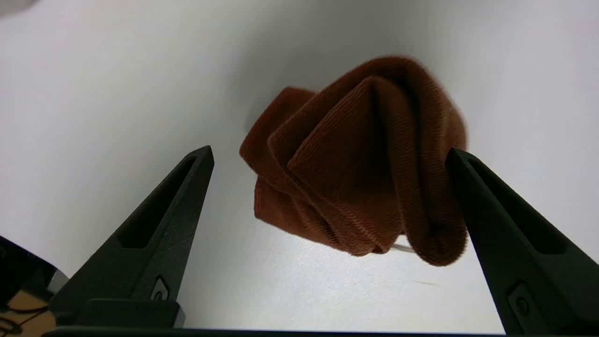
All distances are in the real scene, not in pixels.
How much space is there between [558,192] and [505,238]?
7.06 inches

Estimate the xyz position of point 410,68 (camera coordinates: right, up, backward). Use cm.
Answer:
(4.4, 4.3, -12.4)

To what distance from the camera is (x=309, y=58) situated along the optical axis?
19.6cm

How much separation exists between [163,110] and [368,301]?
207mm

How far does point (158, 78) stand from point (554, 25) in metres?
0.253

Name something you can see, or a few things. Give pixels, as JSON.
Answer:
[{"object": "brown towel", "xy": [365, 169]}]

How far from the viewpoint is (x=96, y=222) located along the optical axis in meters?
0.223

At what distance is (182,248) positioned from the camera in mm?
97

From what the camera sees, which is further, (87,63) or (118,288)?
(87,63)

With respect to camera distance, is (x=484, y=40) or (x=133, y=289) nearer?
(x=133, y=289)

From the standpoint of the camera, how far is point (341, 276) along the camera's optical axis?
234mm

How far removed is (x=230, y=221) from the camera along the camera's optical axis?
224mm

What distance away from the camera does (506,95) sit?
0.199 m

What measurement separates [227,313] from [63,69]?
0.209m

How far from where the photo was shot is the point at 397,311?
242 millimetres

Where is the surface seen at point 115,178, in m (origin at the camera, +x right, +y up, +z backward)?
(-0.133, -0.004, -0.215)

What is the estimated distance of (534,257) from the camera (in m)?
0.076

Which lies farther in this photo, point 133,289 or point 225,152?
point 225,152
